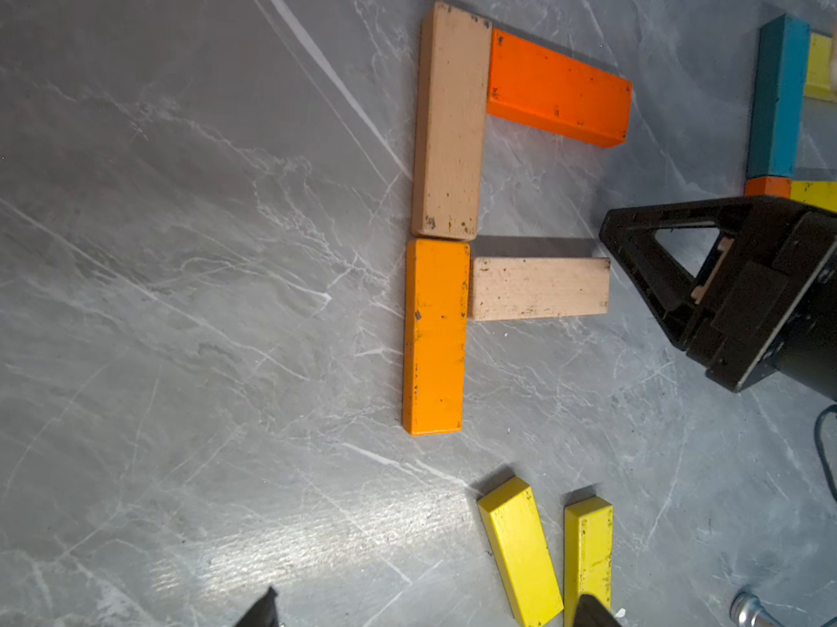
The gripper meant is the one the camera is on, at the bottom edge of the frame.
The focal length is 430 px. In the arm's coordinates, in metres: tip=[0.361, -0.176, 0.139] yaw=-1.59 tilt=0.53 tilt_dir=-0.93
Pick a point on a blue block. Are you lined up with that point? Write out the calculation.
Blue block: at (782, 35)
Where the gripper would land: (321, 453)
Offset right in the image ≈ 0.299 m
Offset up in the image ≈ 0.225 m
Image right, in the arm's axes = (cos(yaw), sin(yaw)) = (cos(-1.59), sin(-1.59)) = (-0.019, -1.000)
Image up, in the arm's axes = (-sin(yaw), cos(yaw)) = (1.000, -0.019)
Move = offset right × image right + offset up × image up = 0.299 × (-0.019, -1.000) + 0.225 × (1.000, -0.019) = (0.219, -0.303) m
New position = tip + move = (0.361, -0.176) + (0.219, -0.303) = (0.580, -0.479) m
Length of the move = √(0.219² + (-0.303)²) = 0.374 m
Lined up (within 0.02 m)? 0.374 ≥ 0.02, so no
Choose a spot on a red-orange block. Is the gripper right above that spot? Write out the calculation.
Red-orange block: at (547, 91)
Where the gripper would land: (321, 453)
Offset right in the image ≈ 0.113 m
Offset up in the image ≈ 0.162 m
Image right, in the arm's axes = (cos(yaw), sin(yaw)) = (cos(-1.59), sin(-1.59)) = (-0.019, -1.000)
Image up, in the arm's axes = (-sin(yaw), cos(yaw)) = (1.000, -0.019)
Move = offset right × image right + offset up × image up = 0.113 × (-0.019, -1.000) + 0.162 × (1.000, -0.019) = (0.160, -0.116) m
New position = tip + move = (0.361, -0.176) + (0.160, -0.116) = (0.521, -0.292) m
Length of the move = √(0.160² + (-0.116)²) = 0.198 m
Lined up (within 0.02 m)? 0.198 ≥ 0.02, so no
